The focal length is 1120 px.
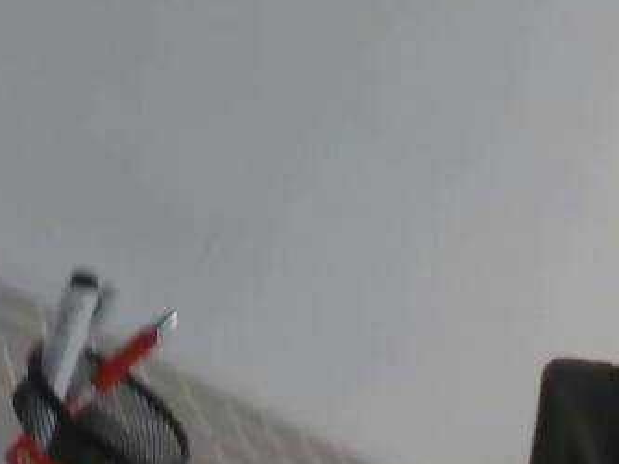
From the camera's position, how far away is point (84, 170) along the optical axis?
33.29 inches

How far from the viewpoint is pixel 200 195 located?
2.919ft

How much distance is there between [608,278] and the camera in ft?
3.516

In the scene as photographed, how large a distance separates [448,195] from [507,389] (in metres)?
0.227

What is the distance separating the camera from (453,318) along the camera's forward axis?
103.3 cm

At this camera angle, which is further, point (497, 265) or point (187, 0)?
point (497, 265)

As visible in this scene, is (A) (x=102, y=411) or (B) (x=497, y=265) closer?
(A) (x=102, y=411)

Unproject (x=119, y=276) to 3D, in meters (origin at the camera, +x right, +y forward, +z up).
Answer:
(-0.153, 0.897, -0.036)

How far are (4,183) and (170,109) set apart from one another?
0.137 m

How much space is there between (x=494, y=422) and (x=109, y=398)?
0.659 metres

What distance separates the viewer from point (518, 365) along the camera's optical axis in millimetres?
1083

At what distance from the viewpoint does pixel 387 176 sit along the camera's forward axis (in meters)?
0.942

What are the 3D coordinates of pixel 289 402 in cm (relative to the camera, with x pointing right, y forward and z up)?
(-1.8, 100.8, -15.2)

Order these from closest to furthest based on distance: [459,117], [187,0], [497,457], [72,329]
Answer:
[72,329] → [187,0] → [459,117] → [497,457]

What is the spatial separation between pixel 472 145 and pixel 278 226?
7.01 inches

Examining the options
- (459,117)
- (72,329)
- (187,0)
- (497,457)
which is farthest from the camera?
(497,457)

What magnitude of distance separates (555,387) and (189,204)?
786 mm

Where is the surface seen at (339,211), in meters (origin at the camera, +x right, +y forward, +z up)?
(0.025, 0.941, 0.017)

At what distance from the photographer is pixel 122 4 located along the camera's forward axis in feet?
2.625

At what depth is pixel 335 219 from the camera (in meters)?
0.942

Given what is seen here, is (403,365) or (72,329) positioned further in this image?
(403,365)

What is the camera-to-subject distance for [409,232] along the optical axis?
38.32 inches
